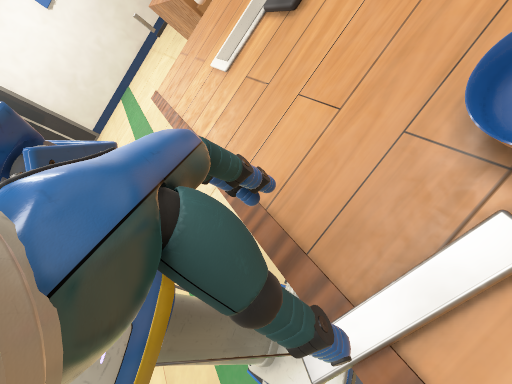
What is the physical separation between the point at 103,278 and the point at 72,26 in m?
7.567

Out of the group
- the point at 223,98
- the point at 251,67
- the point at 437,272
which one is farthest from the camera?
the point at 223,98

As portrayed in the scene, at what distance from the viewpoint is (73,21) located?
565.7 cm

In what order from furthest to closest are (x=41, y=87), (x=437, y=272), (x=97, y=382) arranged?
1. (x=41, y=87)
2. (x=97, y=382)
3. (x=437, y=272)

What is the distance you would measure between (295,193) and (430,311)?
10.18 inches

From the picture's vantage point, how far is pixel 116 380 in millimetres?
371

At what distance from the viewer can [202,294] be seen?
9.0cm

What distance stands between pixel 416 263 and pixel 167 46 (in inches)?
238.47

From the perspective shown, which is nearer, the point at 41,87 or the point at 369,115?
the point at 369,115

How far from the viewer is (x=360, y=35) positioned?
1.703ft

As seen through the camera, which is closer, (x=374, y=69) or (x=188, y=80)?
(x=374, y=69)

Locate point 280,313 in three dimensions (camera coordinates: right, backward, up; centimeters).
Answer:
(0.9, -10.1, -4.4)

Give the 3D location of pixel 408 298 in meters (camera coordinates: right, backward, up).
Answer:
(0.160, -0.292, -0.112)

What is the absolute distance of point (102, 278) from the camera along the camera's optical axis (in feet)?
0.190

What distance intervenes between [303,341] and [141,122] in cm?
487.6

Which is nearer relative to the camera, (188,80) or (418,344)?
(418,344)

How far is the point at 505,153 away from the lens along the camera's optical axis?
29.4 cm

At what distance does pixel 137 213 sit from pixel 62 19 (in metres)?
7.563

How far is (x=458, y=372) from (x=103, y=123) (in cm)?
778.0

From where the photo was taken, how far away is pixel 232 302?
0.092 m

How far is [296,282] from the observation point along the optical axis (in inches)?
15.96

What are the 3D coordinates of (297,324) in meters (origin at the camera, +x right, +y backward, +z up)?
(0.016, -0.105, -0.050)

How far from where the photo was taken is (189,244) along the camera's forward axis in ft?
0.269
